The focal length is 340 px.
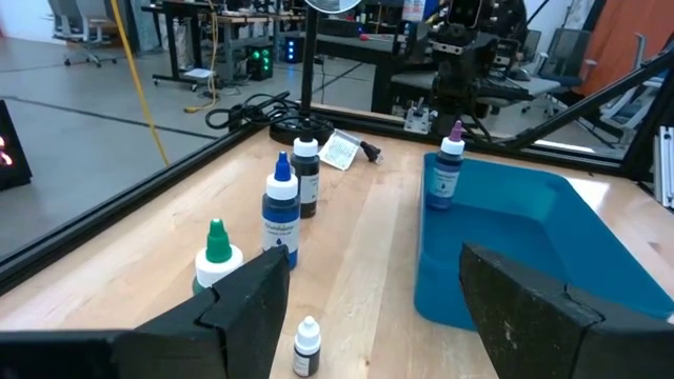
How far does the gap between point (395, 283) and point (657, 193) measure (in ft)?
1.80

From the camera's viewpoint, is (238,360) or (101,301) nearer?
(238,360)

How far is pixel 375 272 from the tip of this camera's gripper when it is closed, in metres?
0.26

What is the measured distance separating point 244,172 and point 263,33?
3.73 metres

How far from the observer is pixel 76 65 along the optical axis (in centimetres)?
384.5

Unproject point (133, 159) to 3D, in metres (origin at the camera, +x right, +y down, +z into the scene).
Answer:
(-1.278, -0.208, 2.092)

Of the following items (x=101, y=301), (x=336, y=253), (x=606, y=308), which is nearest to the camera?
(x=606, y=308)

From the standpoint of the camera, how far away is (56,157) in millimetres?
2015

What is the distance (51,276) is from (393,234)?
0.35 metres

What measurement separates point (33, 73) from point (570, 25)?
5490mm

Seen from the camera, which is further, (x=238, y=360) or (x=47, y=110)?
(x=47, y=110)

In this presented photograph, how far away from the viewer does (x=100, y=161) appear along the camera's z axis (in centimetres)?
202.1

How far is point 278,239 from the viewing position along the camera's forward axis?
1.064 feet

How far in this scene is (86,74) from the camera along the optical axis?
359.0 centimetres

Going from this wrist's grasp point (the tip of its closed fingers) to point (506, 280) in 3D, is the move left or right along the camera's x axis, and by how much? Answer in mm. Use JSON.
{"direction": "right", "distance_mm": 29}

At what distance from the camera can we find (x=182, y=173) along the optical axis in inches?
19.22

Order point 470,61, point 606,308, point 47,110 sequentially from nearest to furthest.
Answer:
point 606,308 < point 470,61 < point 47,110

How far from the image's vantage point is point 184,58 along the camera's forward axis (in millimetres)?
3435

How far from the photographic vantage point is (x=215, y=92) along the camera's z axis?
3.30 meters

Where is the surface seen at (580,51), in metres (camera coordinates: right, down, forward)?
(2.455, -1.448, 3.437)

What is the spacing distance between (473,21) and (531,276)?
51.8 centimetres

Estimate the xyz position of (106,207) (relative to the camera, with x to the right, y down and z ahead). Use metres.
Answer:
(-0.262, 0.017, 0.380)

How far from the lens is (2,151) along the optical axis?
1656 mm

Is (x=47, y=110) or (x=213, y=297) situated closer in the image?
(x=213, y=297)

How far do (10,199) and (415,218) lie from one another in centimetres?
202.6

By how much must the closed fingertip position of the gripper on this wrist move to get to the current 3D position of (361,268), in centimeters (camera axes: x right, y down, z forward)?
(1.3, 6.2, 25.6)

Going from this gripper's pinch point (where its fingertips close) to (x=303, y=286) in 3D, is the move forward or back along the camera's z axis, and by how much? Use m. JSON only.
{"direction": "forward", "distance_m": 0.224}
